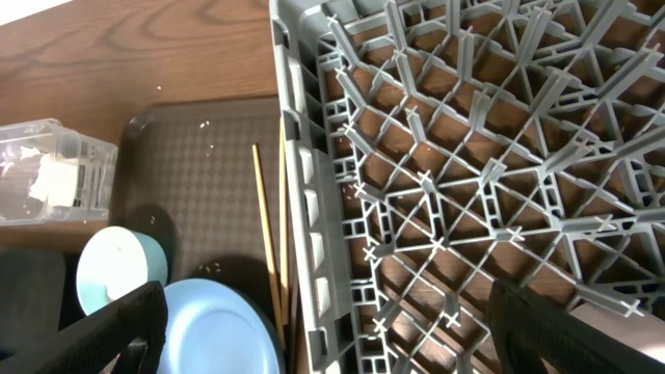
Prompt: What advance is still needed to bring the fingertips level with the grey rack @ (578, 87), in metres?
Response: Approximately 0.236 m.

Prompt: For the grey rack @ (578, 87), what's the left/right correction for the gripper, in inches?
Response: 8.7 in right.

